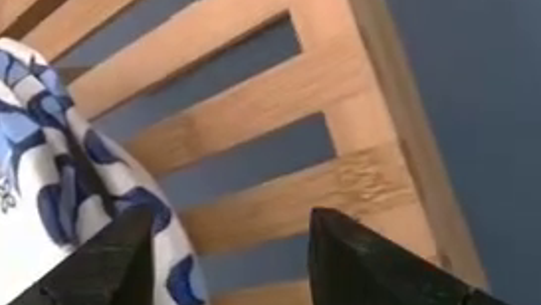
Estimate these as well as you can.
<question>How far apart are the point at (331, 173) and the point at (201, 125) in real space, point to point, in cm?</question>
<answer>4.4</answer>
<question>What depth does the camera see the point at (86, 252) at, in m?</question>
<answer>0.084</answer>
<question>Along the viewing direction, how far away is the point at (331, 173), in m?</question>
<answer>0.164</answer>
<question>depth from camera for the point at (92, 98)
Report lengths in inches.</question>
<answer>8.4</answer>
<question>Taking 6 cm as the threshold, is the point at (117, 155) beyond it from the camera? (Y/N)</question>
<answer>Y.</answer>
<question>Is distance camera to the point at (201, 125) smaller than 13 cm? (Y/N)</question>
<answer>N.</answer>
